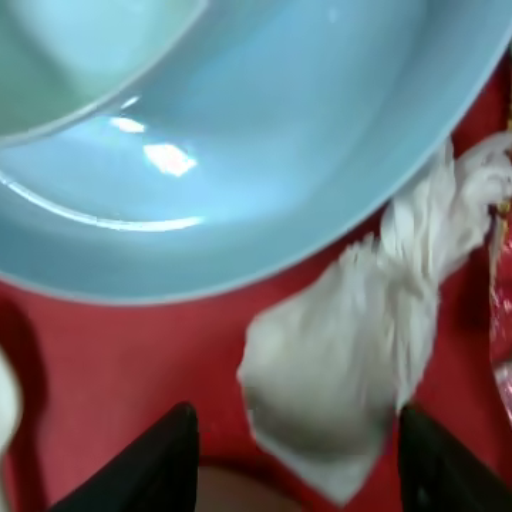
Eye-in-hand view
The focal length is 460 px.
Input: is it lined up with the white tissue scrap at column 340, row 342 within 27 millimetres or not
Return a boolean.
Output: True
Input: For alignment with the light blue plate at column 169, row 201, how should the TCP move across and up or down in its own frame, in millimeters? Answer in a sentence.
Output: Aligning the claw with the light blue plate at column 169, row 201 in the tool frame takes 34 millimetres left and 33 millimetres up.
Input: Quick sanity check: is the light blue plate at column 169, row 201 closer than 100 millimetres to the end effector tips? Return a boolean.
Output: True
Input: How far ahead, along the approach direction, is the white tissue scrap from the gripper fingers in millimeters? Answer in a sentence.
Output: The gripper's remaining advance to be level with the white tissue scrap is 10 millimetres.
